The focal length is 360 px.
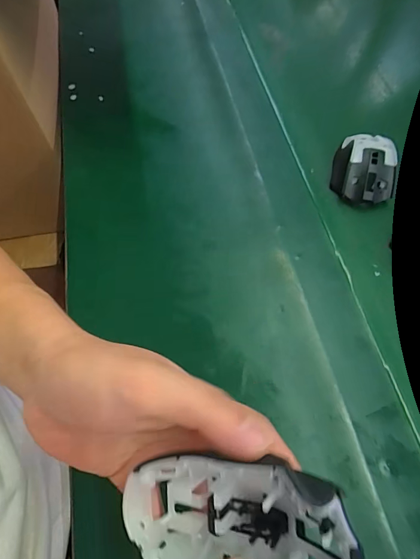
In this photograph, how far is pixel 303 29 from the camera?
3.116ft

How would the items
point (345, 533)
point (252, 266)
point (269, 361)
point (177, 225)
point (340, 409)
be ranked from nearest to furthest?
point (345, 533), point (340, 409), point (269, 361), point (252, 266), point (177, 225)

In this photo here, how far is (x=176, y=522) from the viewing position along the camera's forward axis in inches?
7.46

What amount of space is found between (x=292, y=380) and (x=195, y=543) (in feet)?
0.576

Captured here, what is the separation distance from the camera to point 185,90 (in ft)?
1.776

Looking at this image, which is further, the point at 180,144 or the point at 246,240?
the point at 180,144

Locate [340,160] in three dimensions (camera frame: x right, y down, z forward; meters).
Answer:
(0.158, -0.145, 0.435)

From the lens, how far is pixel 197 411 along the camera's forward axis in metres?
0.164

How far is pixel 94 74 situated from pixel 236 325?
479 mm

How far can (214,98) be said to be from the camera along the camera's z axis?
51.4cm

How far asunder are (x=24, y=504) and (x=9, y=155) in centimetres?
44.0

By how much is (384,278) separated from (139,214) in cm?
29.7

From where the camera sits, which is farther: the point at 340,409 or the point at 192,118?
the point at 192,118

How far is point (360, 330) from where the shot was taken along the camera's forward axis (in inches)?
13.86

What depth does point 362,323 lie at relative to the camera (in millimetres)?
355

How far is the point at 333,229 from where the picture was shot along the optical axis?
0.428m

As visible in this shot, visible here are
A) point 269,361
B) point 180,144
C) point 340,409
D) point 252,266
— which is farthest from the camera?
point 180,144

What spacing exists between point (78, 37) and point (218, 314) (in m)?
0.569

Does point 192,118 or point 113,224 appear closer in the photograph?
point 113,224

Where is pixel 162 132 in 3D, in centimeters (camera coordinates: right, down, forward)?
(-6.7, -20.9, 50.8)

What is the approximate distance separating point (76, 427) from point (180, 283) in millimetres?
218

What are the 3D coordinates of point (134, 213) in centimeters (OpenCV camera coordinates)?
(-9.6, -8.5, 46.0)

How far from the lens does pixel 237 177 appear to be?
44.6 cm
